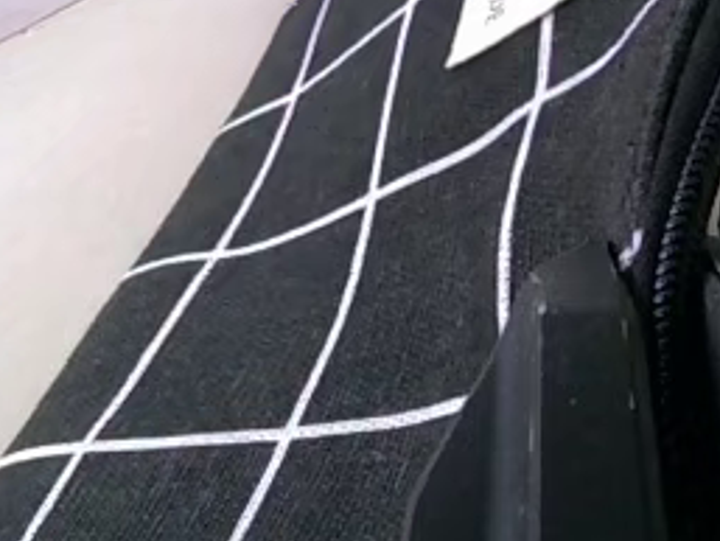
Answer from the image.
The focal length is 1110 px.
Pick the farther one: pixel (446,531) or pixel (351,309). Reply in plain English.
=> Pixel (351,309).
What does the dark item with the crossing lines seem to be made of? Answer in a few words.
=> Woven fabric
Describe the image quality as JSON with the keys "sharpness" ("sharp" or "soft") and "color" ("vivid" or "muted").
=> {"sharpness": "soft", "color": "muted"}
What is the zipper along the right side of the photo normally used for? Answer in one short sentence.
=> It is used to open and close something, such as a bag or pouch.
